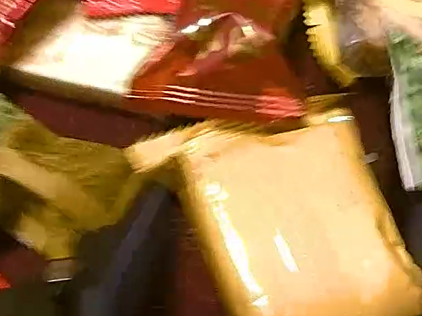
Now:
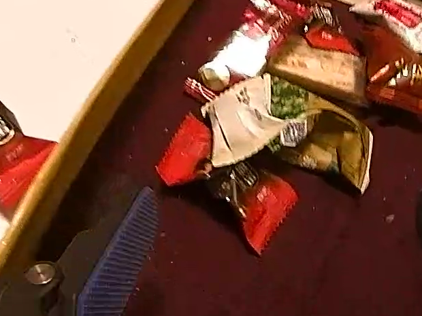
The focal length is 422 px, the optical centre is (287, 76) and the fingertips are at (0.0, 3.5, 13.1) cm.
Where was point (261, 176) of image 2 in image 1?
out of view
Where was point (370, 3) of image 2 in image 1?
out of view
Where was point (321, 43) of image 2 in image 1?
[113, 5]
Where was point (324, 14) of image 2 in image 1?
out of view
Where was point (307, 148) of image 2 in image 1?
[19, 221]
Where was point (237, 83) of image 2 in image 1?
out of view
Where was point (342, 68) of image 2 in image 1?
[128, 50]
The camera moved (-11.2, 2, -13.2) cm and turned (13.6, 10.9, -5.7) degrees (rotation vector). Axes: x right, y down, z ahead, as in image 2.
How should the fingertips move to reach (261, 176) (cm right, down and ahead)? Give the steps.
In image 1: out of view, so can't triangulate
Estimated depth ≈ 18.3 cm
Right of the camera = (x - centre x) * depth / focal length = (261 - 287) * 18.3 / 422 = -1.1 cm
Down from the camera = (y - centre y) * depth / focal length = (176 - 76) * 18.3 / 422 = 4.3 cm
Offset = (right, down, depth) - fingertips = (-1.1, 4.3, 18.3) - (0.0, 3.5, 13.1) = (-1.1, 0.8, 5.2) cm
If I closed now, would that point be between the fingertips? no
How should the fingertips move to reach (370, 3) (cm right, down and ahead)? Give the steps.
In image 1: out of view, so can't triangulate
Estimated depth ≈ 32.0 cm
Right of the camera ≈ 6.5 cm
Down from the camera ≈ -5.7 cm
Offset = (right, down, depth) - fingertips = (6.5, -5.7, 32.0) - (0.0, 3.5, 13.1) = (6.5, -9.2, 18.9) cm
If I closed now, would that point be between the fingertips? no
